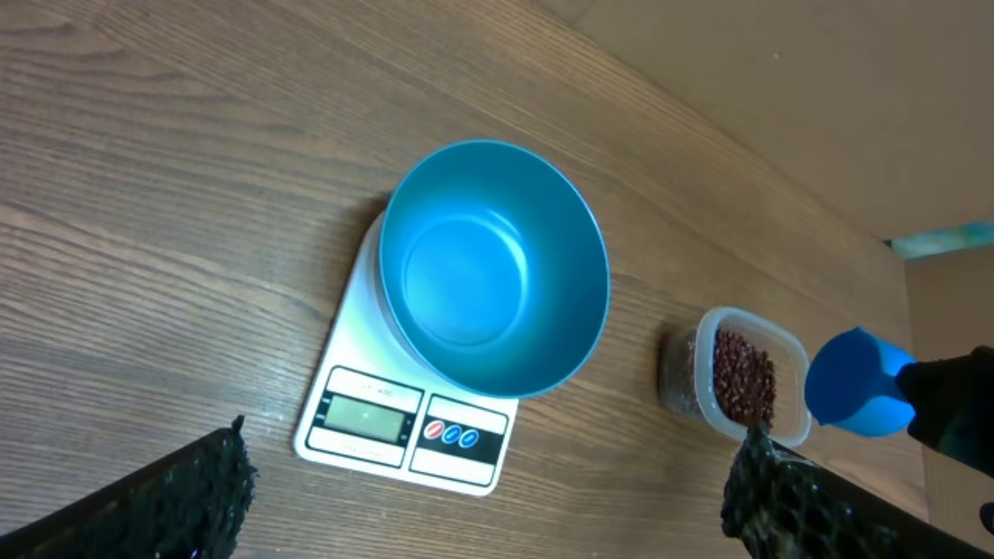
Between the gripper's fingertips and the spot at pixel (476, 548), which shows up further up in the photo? the gripper's fingertips
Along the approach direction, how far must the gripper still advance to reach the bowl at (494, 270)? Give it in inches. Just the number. 11.1
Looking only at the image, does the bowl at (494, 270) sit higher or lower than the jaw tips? higher
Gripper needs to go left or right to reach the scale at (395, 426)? left
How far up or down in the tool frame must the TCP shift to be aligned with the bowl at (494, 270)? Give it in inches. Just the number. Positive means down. 3.6
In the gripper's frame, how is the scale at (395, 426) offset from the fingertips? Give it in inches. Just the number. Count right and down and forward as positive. -2.8, 6.7, 7.8
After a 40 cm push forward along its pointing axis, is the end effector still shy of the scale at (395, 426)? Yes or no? no
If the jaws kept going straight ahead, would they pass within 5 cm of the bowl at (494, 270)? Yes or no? no
